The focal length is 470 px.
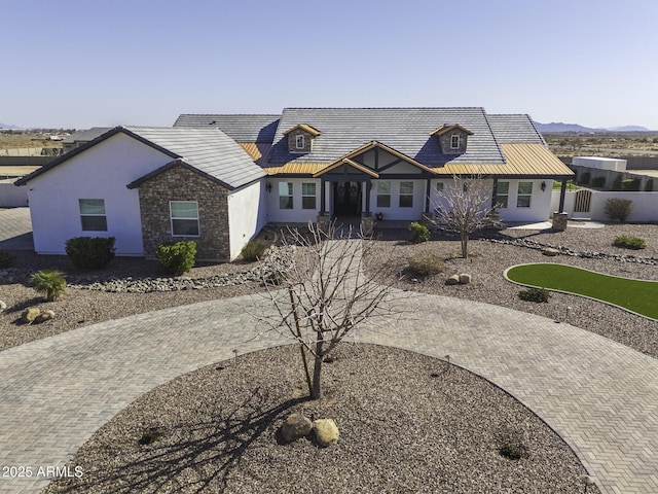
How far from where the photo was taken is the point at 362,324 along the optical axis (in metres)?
13.4

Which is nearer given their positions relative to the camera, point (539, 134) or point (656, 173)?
point (539, 134)

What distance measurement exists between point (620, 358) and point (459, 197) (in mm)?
9751

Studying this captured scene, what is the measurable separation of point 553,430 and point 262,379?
19.6ft

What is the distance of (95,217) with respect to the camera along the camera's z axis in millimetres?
20156

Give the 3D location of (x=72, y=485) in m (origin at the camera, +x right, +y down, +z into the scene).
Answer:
(-4.10, 3.80, 7.45)

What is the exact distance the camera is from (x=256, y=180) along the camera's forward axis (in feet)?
78.3

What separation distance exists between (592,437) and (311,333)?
7.01m

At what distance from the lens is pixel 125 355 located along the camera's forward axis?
11.8 metres

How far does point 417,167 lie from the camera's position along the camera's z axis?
84.4 ft

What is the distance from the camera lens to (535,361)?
11.5 metres

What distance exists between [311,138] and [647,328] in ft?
66.2

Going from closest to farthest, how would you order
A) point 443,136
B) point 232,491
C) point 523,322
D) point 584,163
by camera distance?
point 232,491
point 523,322
point 443,136
point 584,163

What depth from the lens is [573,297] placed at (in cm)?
1580

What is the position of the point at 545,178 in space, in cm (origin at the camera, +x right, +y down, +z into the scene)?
(1211, -382, 2608)

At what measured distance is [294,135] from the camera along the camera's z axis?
2808cm

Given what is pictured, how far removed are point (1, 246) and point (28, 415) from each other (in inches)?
622

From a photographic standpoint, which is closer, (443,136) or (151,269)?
(151,269)

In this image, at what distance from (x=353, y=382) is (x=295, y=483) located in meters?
3.21

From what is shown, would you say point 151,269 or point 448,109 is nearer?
point 151,269

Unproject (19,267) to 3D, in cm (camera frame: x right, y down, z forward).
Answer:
(-1241, 80, 1866)

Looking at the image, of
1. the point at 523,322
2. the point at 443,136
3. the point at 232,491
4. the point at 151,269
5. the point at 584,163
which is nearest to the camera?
the point at 232,491

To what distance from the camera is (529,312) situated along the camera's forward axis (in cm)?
1473
